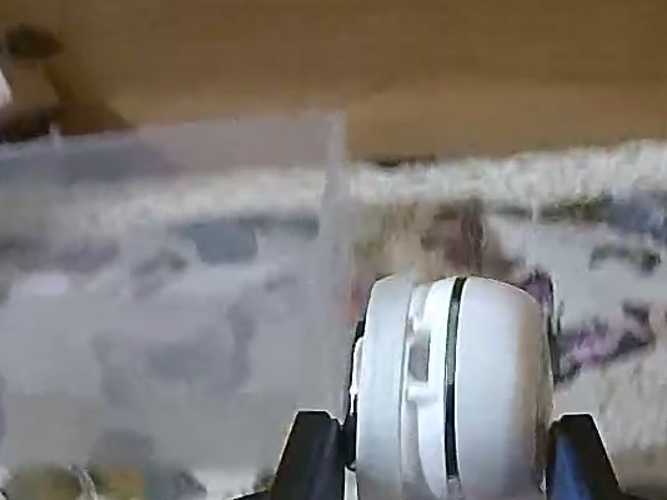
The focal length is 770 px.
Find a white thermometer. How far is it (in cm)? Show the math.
Location: (451, 399)
Edge pixels: (350, 397), (550, 397)
Apparent size = 550 - 350 = 200 px
Actual size ≈ 3.2 cm
Distance = focal length * actual size / apparent size = 770 * 3.2 / 200 = 12.3 cm
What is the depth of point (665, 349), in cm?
30.4
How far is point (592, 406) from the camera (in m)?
0.280
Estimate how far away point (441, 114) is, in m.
0.503
